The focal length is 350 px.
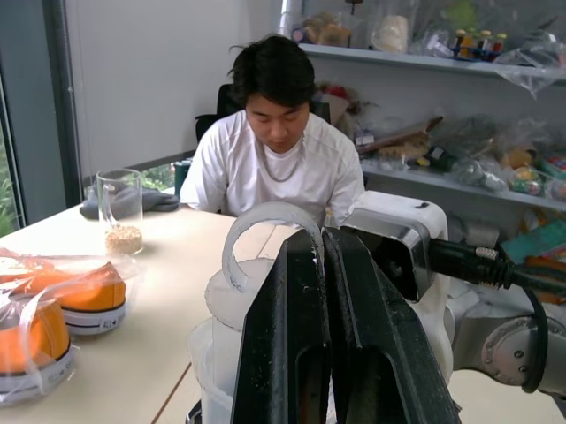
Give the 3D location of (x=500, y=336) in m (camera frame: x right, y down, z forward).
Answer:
(0.135, 0.076, 0.214)

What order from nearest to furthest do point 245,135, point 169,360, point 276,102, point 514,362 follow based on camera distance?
point 514,362 < point 169,360 < point 276,102 < point 245,135

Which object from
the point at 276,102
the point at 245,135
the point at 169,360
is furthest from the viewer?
the point at 245,135

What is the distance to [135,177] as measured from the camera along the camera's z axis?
50.8 cm

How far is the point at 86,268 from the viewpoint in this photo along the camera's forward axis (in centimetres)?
34.1

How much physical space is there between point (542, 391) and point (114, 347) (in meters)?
0.367

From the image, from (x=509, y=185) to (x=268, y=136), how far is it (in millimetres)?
1075

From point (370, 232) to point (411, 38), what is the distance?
1517 mm

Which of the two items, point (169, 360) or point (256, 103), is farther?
point (256, 103)

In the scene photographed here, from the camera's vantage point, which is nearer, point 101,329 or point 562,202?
point 101,329

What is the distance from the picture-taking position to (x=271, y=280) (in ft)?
0.251

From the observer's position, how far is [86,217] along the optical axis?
24.07 inches

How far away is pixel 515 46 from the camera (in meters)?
1.247

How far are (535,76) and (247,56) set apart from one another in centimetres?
101.5

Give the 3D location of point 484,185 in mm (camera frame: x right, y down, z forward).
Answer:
(795, -116, 1366)

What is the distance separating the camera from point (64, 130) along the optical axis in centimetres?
82.3

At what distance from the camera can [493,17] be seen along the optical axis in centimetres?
130.0

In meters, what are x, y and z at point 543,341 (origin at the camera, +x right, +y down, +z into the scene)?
(0.155, 0.075, 0.205)

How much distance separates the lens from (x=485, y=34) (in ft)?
4.142

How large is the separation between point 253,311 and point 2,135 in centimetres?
102.8

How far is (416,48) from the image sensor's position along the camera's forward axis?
1353mm

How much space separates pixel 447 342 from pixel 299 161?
0.818 meters
